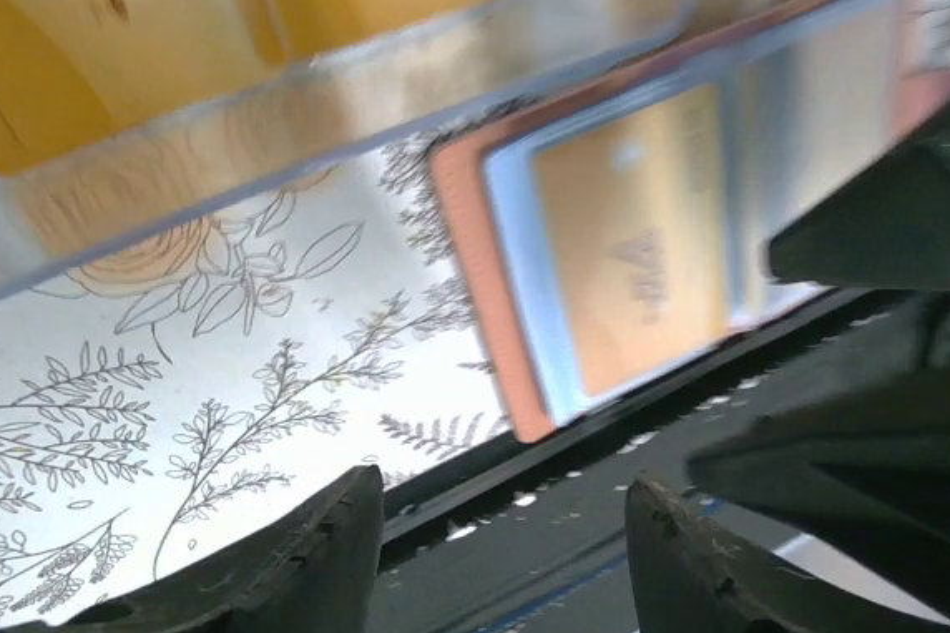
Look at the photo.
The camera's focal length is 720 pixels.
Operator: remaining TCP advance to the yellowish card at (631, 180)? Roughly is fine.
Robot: Approximately 9 cm.
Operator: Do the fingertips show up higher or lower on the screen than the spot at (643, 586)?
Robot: The fingertips are higher in the picture.
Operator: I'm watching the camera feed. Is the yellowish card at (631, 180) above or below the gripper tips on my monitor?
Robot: The yellowish card at (631, 180) appears above the gripper tips in the 2D image.
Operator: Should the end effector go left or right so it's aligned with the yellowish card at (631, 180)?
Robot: Going by the photo, right.
